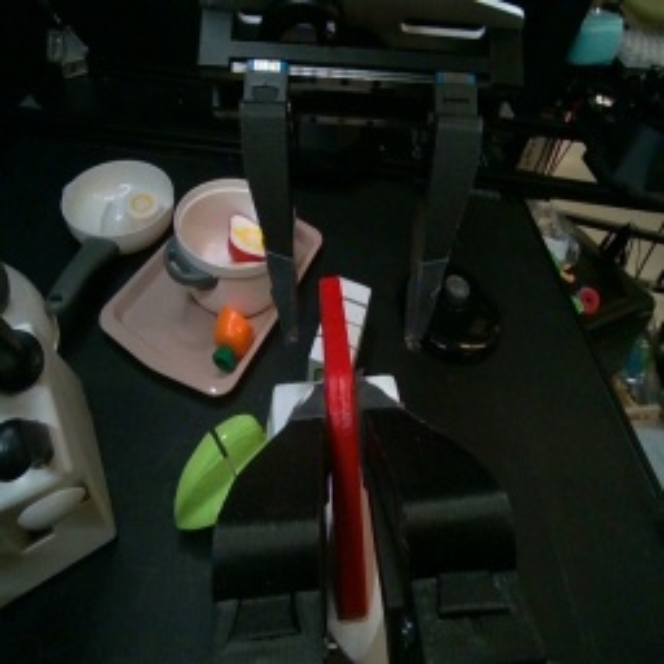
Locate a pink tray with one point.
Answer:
(146, 333)

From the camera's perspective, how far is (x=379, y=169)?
1.725ft
